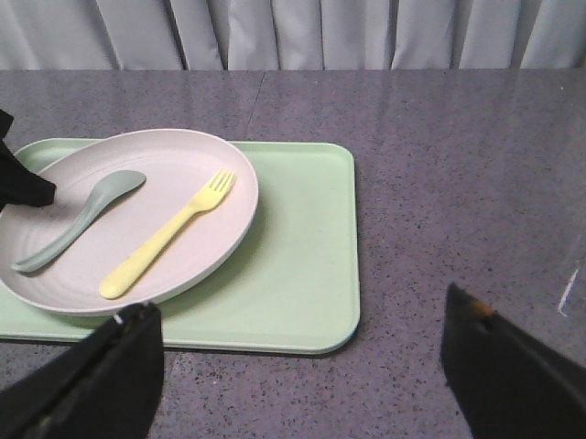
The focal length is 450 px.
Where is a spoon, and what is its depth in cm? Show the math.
Location: (78, 219)
Opposite edges: (18, 271), (134, 171)
Size in the image = sqrt((134 - 18)^2 + (271 - 171)^2) = 153 px
Physical size: about 14.9 cm
Distance = focal length * physical size / size in the image = 450 * 14.9 / 153 = 43.8 cm
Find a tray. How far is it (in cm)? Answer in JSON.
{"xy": [302, 274], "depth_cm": 36.7}
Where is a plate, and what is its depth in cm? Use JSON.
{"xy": [173, 182], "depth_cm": 46.7}
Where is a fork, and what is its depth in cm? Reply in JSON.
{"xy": [164, 236], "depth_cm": 40.2}
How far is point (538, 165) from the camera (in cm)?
47.8
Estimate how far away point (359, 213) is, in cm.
42.8
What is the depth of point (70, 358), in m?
0.086
